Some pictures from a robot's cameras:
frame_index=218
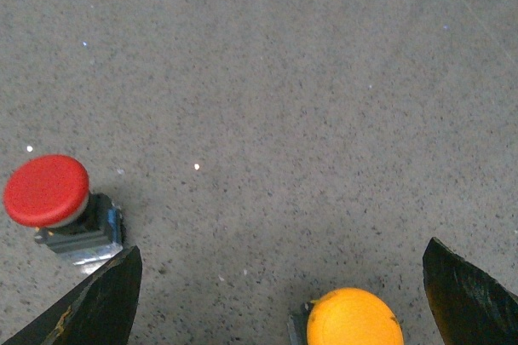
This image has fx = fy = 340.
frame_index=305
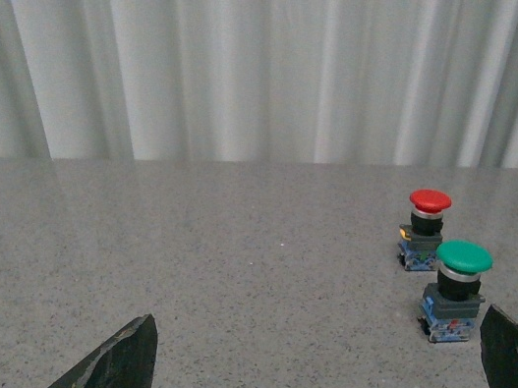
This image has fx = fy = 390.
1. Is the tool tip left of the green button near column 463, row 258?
yes
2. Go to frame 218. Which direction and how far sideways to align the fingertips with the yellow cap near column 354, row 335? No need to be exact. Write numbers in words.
twenty-eight millimetres right
